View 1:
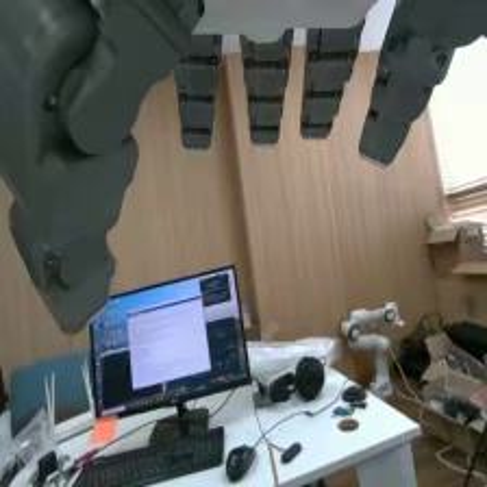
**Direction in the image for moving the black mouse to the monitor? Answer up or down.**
up

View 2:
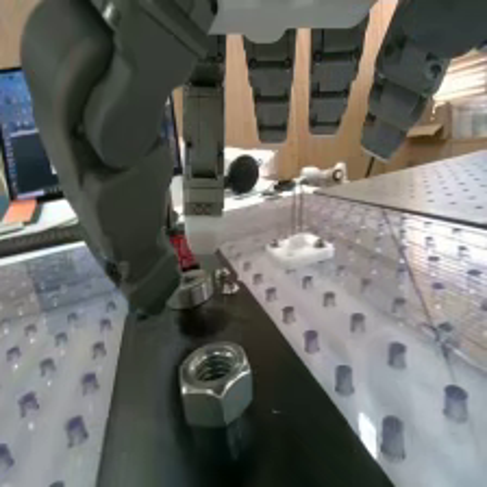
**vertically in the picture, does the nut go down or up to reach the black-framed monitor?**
up

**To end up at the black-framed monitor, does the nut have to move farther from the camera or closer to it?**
farther

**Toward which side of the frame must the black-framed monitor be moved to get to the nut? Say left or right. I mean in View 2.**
right

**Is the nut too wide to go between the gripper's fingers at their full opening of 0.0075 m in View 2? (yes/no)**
yes

